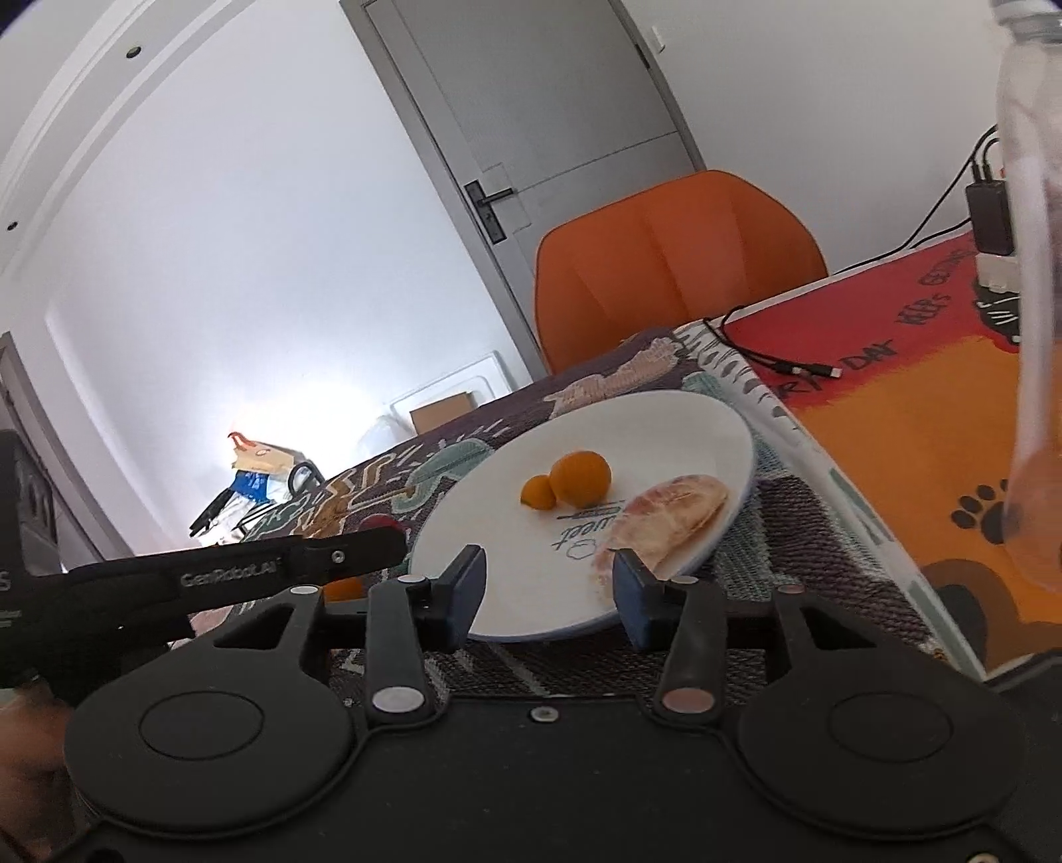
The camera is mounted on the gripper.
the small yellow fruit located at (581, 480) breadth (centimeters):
3.7
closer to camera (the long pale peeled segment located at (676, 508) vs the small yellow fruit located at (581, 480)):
long pale peeled segment
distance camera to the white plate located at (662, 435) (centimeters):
31.0
